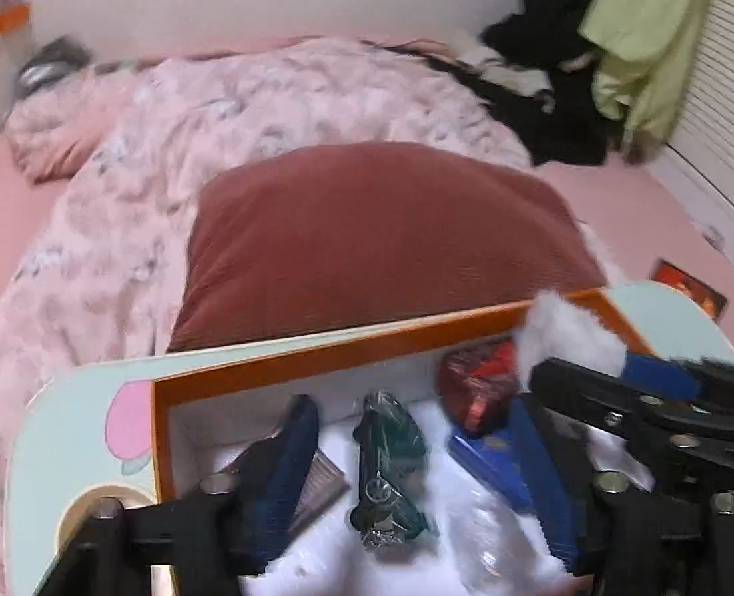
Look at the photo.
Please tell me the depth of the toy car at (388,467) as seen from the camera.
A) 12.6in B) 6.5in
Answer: B) 6.5in
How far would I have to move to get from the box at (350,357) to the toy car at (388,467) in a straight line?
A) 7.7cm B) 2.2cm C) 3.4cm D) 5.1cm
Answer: D) 5.1cm
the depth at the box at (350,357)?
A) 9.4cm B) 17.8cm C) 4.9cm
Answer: B) 17.8cm
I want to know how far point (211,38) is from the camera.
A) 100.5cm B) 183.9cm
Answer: A) 100.5cm
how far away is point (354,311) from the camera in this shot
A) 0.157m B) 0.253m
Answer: B) 0.253m
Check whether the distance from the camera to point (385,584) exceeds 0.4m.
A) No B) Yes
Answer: A) No
